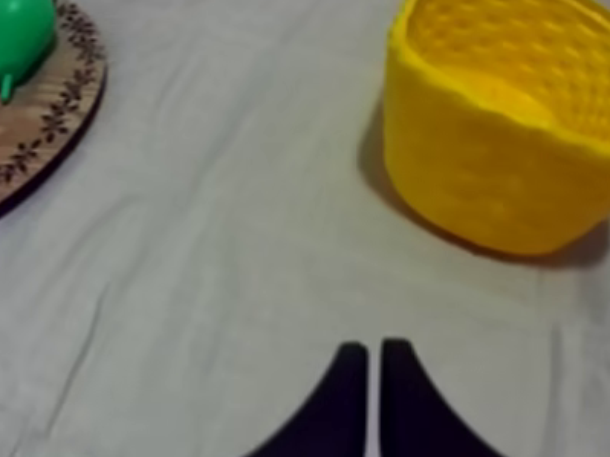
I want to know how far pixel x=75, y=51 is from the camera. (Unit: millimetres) 402mm
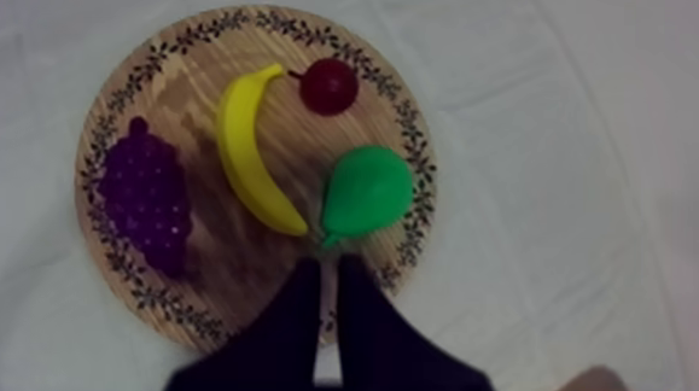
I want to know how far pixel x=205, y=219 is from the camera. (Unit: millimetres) 366mm
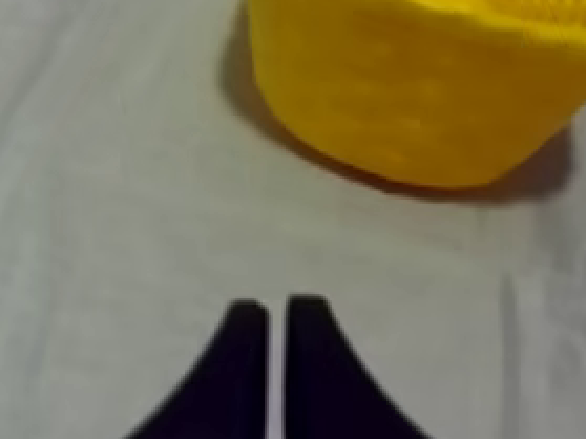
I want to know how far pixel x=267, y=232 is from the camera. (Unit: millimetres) 337mm
